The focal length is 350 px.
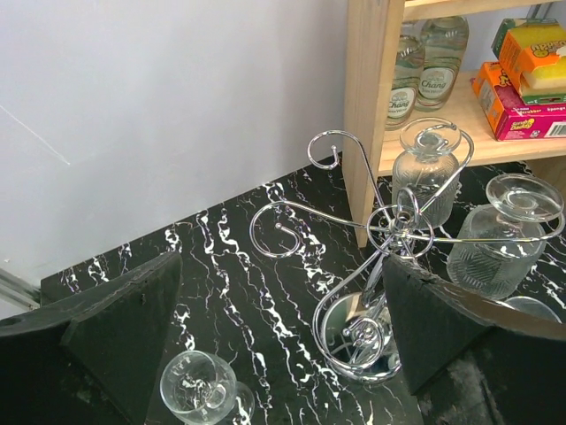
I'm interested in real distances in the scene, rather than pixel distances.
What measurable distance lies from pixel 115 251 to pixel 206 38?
463mm

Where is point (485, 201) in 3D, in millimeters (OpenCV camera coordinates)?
(402, -29, 684)

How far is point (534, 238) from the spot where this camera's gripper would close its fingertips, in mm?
240

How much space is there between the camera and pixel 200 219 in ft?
2.417

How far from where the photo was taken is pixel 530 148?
474mm

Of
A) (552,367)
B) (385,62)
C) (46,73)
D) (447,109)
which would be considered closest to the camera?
(552,367)

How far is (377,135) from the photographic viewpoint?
1.408 feet

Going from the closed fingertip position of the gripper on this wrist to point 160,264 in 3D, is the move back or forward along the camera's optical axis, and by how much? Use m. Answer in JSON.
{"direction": "back", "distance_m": 0.025}

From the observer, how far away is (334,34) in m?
0.564

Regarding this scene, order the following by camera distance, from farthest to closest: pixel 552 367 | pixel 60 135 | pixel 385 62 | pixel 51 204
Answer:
pixel 51 204, pixel 60 135, pixel 385 62, pixel 552 367

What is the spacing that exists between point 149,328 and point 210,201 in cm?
64.0

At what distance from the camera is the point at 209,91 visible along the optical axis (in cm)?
54.8

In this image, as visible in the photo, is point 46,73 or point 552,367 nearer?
point 552,367

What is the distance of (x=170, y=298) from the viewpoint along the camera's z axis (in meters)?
0.135

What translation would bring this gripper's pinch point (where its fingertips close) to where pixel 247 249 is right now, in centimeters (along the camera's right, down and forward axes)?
(-7.1, 4.7, 53.2)

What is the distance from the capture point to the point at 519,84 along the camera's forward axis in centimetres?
46.6

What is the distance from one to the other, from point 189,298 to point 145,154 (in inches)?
10.57

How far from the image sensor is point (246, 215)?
2.394 feet

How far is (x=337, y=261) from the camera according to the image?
0.645 meters

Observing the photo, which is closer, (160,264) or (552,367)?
(552,367)

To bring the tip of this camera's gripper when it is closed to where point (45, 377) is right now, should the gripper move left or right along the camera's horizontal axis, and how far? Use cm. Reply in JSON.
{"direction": "left", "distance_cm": 4.3}

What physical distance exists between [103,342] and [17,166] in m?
0.555

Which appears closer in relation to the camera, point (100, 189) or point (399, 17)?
point (399, 17)

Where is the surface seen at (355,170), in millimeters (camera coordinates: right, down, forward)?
(123, -79, 599)

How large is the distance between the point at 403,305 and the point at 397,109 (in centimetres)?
42.0

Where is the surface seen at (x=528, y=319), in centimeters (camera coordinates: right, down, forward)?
(5.8, 2.4, 8.1)

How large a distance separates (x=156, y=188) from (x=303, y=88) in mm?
329
